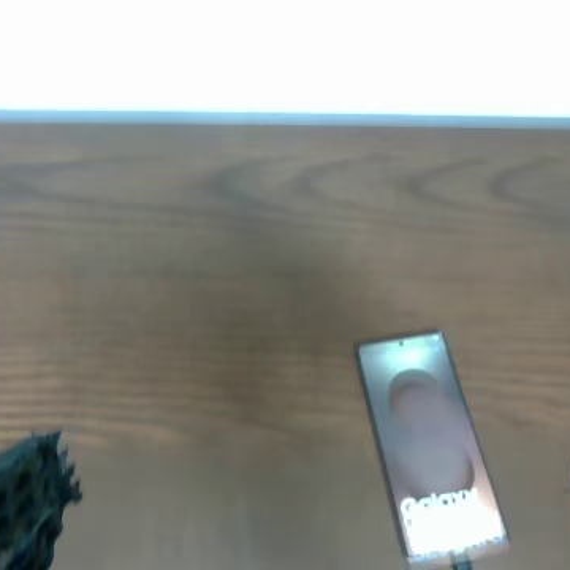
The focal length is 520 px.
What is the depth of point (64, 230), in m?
0.47
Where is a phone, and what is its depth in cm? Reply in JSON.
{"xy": [445, 512], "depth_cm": 36.6}
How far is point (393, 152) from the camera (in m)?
0.54
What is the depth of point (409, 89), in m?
0.55
